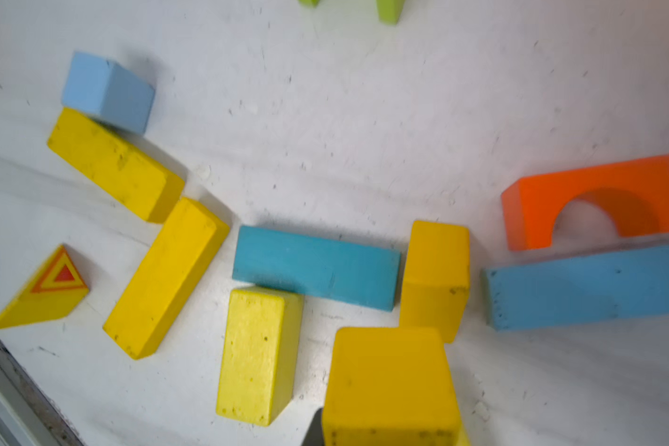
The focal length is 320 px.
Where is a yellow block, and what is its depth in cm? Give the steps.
Pixel: (117, 167)
Opposite edges: (99, 186), (129, 143)
Apparent size = sqrt((129 - 99)^2 + (186 - 143)^2) = 52 px
Physical size ≈ 3.1 cm
Depth = focal length * physical size / apparent size = 320 * 3.1 / 52 = 19.1 cm
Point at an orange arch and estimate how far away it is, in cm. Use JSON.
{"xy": [635, 188], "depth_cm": 13.0}
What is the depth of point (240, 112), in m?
0.193
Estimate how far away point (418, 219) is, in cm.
17.1
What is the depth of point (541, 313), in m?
0.148
